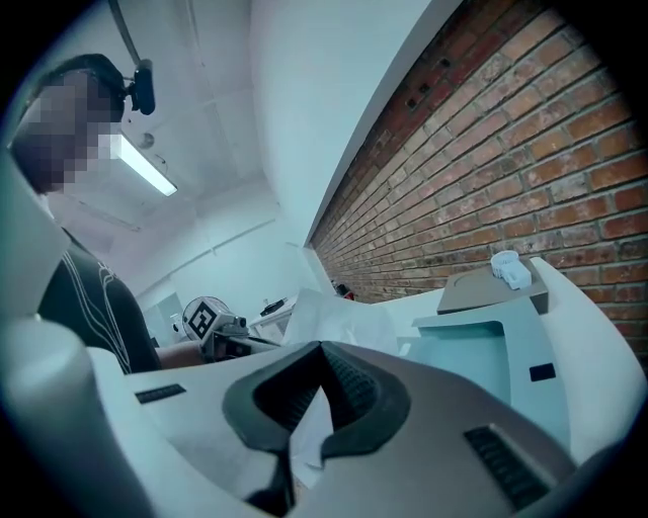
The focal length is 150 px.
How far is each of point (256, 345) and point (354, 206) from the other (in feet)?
3.199

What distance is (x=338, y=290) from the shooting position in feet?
6.111

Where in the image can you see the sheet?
(334, 319)

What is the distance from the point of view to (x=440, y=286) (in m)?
0.628

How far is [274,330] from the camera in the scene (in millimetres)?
2155

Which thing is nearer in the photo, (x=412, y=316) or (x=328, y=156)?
(x=412, y=316)

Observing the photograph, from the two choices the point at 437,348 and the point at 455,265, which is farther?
the point at 455,265

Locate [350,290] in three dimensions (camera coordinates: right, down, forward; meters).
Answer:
(0.316, 0.381, 1.795)

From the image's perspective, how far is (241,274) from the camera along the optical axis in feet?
7.261

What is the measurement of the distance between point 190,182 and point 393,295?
3067 millimetres

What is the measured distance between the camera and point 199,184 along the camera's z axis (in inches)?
76.52

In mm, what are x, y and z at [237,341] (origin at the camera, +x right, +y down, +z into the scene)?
(-140, 133, 210)

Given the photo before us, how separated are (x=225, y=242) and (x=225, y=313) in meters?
2.473

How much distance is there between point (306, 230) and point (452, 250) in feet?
4.988

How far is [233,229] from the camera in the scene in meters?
2.283

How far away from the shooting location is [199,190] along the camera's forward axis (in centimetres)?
205.8

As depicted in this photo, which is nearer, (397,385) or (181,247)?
(397,385)

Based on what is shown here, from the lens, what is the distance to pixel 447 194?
439mm
